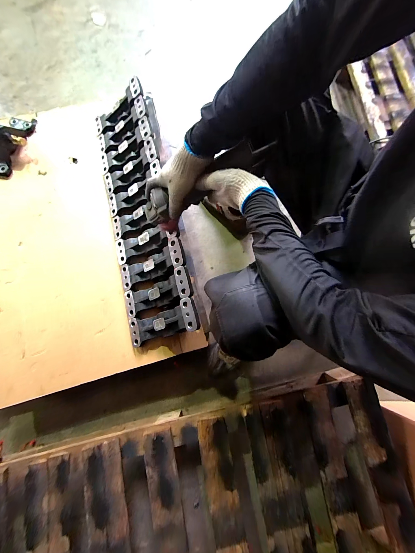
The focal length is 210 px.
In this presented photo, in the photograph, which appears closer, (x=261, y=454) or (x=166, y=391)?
(x=261, y=454)

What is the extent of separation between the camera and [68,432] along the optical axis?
675 millimetres

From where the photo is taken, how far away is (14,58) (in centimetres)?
92.5

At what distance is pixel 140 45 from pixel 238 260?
112.6cm

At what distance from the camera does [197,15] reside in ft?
3.494

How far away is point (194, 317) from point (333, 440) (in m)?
0.552

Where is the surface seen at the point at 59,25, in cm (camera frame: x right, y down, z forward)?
(-67.8, -115.5, 95.5)

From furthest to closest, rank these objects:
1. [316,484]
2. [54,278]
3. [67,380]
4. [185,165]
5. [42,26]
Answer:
[42,26], [316,484], [54,278], [67,380], [185,165]

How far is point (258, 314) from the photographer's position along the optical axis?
27.5 cm

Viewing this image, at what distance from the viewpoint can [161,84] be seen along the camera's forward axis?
3.330 feet

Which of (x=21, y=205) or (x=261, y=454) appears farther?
(x=21, y=205)

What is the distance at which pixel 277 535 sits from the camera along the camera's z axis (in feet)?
1.897

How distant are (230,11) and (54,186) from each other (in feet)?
4.127

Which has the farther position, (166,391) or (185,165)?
(166,391)

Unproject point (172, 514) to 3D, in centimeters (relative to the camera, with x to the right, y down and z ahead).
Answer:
(-9.3, 62.8, 54.9)

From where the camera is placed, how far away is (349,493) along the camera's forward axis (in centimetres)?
67.8

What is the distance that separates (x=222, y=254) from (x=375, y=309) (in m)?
0.614

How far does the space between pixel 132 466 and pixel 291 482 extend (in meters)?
0.507

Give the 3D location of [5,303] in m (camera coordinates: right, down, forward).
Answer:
(-0.601, 0.081, 0.620)

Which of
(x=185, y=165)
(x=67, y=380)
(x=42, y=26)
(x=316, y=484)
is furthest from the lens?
(x=42, y=26)

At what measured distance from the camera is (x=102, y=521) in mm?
541

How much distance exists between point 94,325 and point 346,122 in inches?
30.08

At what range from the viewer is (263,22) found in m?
1.117
